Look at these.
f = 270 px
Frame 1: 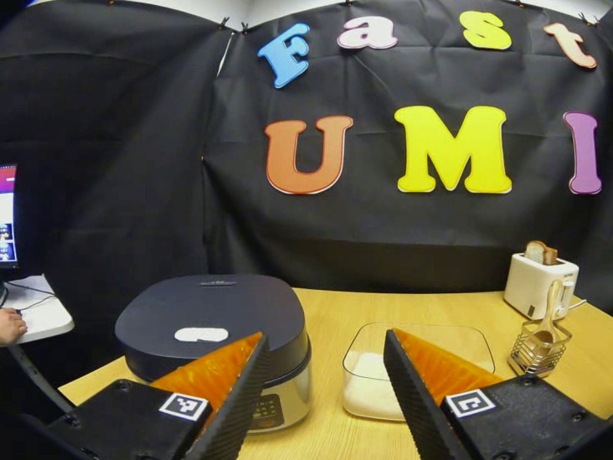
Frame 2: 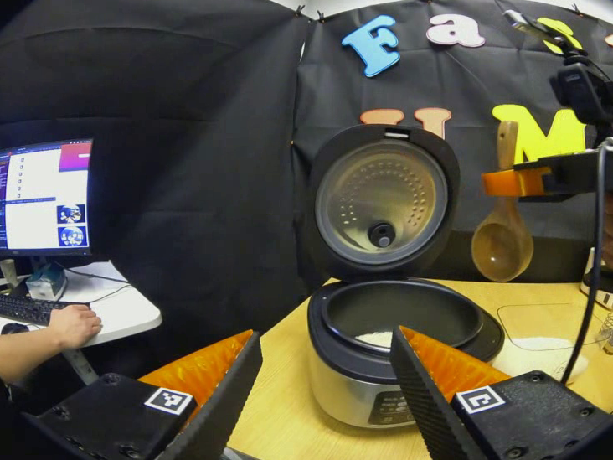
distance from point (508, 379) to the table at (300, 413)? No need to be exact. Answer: Around 311 mm
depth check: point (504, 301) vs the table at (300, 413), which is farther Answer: Point (504, 301)
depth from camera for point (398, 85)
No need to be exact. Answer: Around 767 mm
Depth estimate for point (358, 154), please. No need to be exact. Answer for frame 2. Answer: Around 320 mm
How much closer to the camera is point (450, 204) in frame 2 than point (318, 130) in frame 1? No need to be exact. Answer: 460 mm
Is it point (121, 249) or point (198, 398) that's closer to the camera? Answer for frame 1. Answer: Point (198, 398)
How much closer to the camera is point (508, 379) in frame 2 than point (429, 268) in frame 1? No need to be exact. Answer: 646 mm
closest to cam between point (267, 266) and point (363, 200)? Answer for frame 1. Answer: Point (363, 200)
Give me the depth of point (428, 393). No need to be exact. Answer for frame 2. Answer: Around 74 mm
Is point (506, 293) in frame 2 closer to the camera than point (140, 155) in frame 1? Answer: Yes
